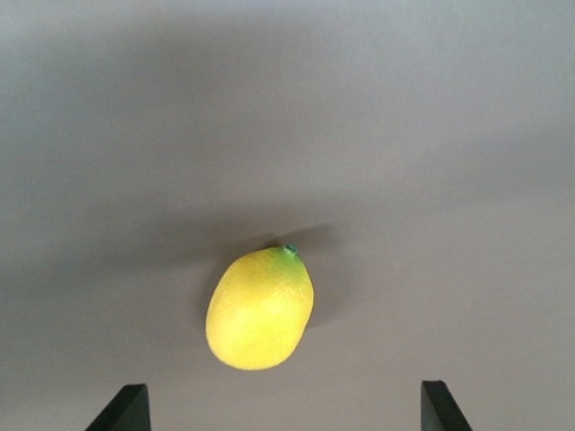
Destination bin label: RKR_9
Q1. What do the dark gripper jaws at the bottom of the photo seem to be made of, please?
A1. They seem to be made of black plastic or rubber, though it is hard to be certain from the photo.

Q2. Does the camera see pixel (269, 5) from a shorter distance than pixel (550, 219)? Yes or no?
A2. Yes

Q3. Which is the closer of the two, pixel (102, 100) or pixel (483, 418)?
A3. It looks like pixel (102, 100) is nearer.

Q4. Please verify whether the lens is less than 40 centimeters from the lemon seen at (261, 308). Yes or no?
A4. Yes

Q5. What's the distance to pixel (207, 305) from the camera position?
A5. Around 33.8 centimeters.

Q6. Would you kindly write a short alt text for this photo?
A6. A single lemon lies on a plain grey surface, with the tips of two black gripper jaws at the bottom edge.

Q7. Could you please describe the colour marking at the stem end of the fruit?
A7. The stem end has a green patch that fades into the yellow of the rest of the fruit.

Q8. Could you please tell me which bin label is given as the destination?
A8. The destination bin label is RKR_9.

